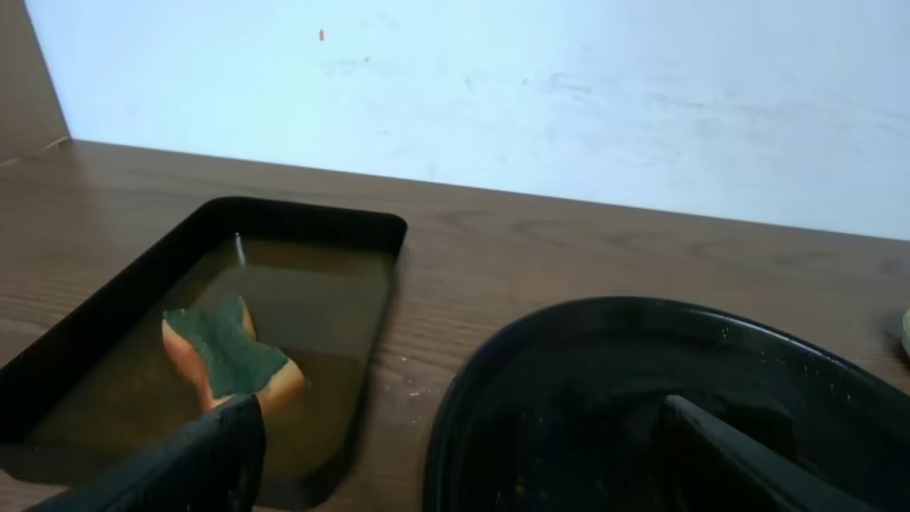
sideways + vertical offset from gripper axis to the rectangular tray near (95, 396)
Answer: 21.9 cm left, then 12.5 cm down
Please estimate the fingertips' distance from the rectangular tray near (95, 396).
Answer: roughly 28.9 cm
